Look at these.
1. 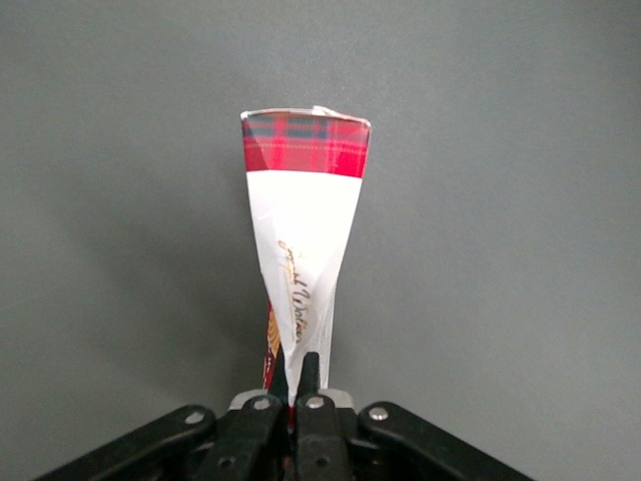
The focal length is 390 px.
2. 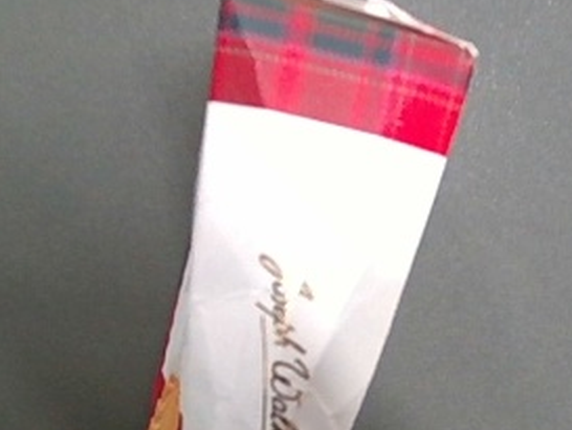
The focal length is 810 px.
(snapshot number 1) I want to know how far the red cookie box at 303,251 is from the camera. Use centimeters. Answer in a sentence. The red cookie box at 303,251 has a depth from the camera of 13.6cm.
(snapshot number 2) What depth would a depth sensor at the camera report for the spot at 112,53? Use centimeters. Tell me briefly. The spot at 112,53 is at a depth of 23.2cm.
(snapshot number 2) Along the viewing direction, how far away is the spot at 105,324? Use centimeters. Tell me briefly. Measured from the camera, the spot at 105,324 is 23.7cm away.
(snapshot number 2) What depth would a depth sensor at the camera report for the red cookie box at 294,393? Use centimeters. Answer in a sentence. From the lens, the red cookie box at 294,393 is about 13.5cm away.
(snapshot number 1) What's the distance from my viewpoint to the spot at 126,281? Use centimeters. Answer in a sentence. Along the camera's viewing axis, the spot at 126,281 is 25.7cm out.
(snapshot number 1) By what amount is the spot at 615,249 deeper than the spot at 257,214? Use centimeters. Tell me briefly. Depth-wise, the spot at 615,249 exceeds the spot at 257,214 by 14.1cm.
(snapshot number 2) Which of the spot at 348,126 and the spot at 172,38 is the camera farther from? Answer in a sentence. Out of the spot at 348,126 and the spot at 172,38, the one further from the camera is the spot at 172,38.
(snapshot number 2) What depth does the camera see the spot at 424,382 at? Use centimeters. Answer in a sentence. The distance between the lens and the spot at 424,382 is 23.9cm.
